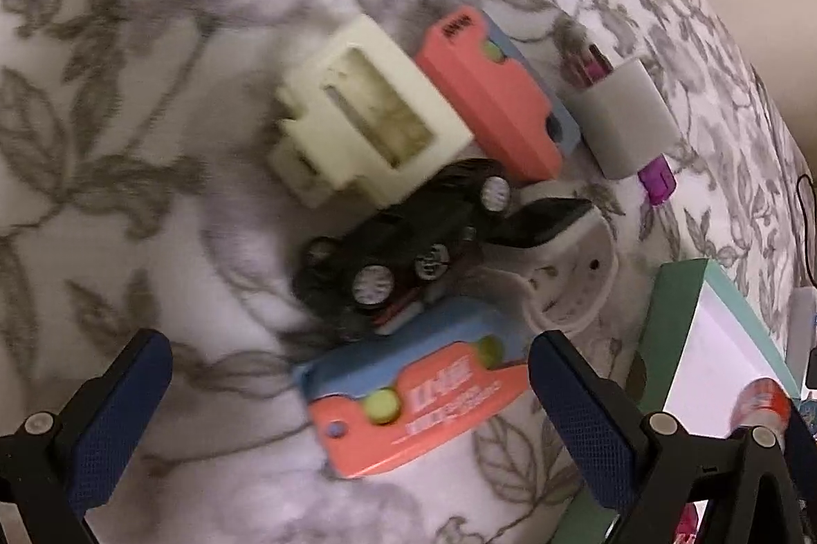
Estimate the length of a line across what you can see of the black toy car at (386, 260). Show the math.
Physical size ≈ 6.6 cm
Edges: (306, 305), (511, 192)
Apparent size = √((511 - 306)² + (305 - 192)²) = 234 px
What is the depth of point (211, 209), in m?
0.127
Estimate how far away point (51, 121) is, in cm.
11.6
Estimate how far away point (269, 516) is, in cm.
11.2
